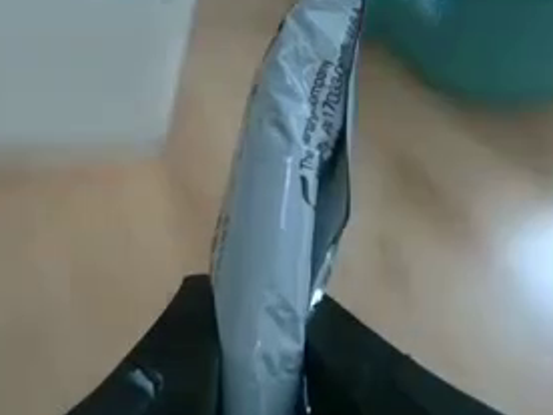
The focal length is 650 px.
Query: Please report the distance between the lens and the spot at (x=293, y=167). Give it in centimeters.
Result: about 9 centimeters
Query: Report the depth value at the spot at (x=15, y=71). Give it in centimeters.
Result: about 25 centimeters
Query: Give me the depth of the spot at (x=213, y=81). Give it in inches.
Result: about 15 inches
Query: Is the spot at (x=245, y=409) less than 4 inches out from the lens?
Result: yes
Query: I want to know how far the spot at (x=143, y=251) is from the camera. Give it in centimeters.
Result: about 25 centimeters
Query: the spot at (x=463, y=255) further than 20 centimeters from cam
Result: yes
